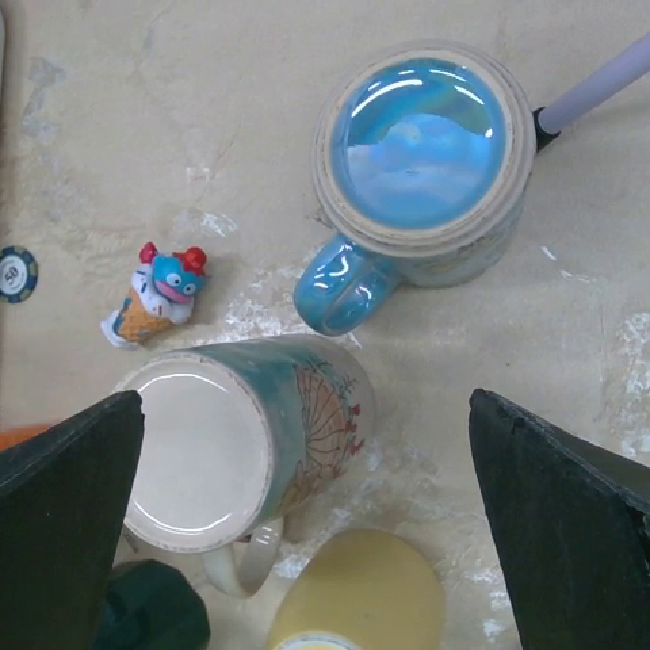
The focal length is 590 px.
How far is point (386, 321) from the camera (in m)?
0.33
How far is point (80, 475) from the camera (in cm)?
11.3
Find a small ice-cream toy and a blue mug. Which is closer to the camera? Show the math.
Small ice-cream toy: at (167, 280), depth ≈ 33.4 cm
Blue mug: at (425, 129), depth ≈ 21.3 cm
Comparison: 21.3 < 33.4
Closer: blue mug
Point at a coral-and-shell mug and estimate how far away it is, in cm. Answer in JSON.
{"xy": [259, 406], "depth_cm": 20.7}
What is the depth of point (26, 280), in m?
0.40
